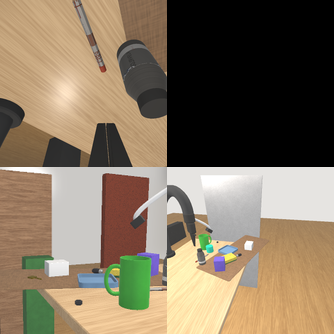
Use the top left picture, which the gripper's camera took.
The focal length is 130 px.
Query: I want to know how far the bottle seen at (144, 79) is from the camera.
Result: It's 4.8 inches away.
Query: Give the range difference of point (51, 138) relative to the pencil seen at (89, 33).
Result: 83.7 inches, approximately.
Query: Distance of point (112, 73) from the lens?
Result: I'd say 8.9 inches.
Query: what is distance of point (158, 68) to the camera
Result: About 5.0 inches from the camera.
